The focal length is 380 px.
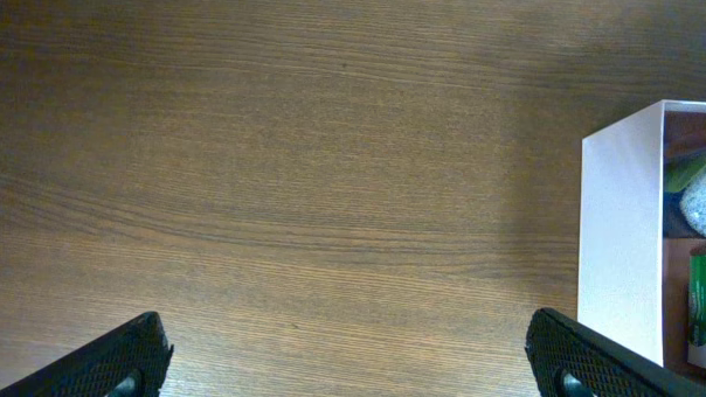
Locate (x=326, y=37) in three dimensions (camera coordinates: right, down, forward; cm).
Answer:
(-2.6, -15.7, 36.9)

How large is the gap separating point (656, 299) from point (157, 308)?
0.383 meters

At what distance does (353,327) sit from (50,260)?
0.963ft

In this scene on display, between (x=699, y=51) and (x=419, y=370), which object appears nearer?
(x=419, y=370)

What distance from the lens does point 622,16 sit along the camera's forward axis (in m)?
0.352

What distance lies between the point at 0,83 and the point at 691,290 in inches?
26.60

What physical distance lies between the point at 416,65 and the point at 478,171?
0.115 metres

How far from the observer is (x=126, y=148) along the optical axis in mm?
367

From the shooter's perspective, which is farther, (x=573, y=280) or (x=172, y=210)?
(x=172, y=210)

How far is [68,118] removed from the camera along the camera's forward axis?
0.375m

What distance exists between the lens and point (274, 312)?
33.6 cm

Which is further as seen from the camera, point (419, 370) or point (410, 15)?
point (410, 15)

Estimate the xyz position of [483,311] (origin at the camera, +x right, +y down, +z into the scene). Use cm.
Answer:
(11.2, 9.7, 32.4)

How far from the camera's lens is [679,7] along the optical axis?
0.350 meters

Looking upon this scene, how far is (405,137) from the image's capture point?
1.148 feet

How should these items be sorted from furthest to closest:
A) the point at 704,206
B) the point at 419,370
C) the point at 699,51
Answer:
the point at 699,51 > the point at 419,370 > the point at 704,206

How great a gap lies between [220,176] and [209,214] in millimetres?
36

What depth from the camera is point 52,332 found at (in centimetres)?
34.7

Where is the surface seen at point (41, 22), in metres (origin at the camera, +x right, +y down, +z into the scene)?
(-0.326, -0.185, 0.393)

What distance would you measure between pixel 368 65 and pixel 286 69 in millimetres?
79

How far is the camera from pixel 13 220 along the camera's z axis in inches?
14.35

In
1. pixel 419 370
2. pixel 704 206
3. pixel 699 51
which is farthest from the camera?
pixel 699 51

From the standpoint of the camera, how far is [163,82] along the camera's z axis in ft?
1.226
